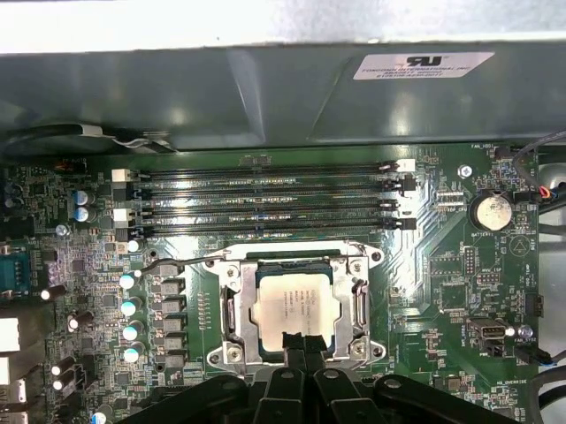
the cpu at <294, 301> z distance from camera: 19.5 centimetres
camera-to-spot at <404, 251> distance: 20.3 centimetres
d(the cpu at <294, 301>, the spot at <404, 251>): 7.1 centimetres
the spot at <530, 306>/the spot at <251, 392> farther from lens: the spot at <530, 306>
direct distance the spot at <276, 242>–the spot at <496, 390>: 16.1 centimetres
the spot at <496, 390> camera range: 20.8 centimetres
